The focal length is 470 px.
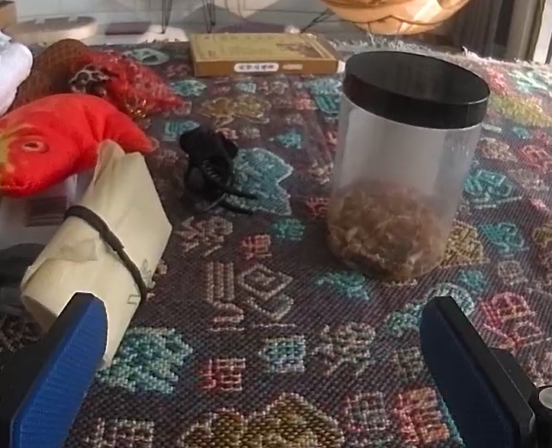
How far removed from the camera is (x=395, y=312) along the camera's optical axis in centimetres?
25.9

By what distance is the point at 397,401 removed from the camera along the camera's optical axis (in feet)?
0.699

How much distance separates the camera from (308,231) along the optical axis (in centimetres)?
31.7

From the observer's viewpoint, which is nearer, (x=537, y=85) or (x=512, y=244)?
(x=512, y=244)

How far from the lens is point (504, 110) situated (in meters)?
0.525

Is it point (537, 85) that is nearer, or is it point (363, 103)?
point (363, 103)

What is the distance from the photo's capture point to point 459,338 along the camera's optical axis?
0.310ft

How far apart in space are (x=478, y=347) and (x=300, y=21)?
2882 millimetres

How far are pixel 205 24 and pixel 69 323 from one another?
278.8 cm

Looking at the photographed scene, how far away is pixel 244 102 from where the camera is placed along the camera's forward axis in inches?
18.81

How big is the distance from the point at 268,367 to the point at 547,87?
644 mm

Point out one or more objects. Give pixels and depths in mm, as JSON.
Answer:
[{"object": "lidded jar", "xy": [407, 165], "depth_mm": 239}]

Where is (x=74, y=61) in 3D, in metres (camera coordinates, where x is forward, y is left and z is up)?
(0.350, 0.168, 0.133)

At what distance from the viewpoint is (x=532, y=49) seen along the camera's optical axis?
2199 millimetres

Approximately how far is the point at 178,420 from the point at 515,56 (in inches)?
107.87

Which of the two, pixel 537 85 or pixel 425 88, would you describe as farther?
pixel 537 85

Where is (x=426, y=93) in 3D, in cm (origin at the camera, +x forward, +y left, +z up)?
(21.9, -7.5, 6.3)

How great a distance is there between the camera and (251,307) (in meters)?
0.257
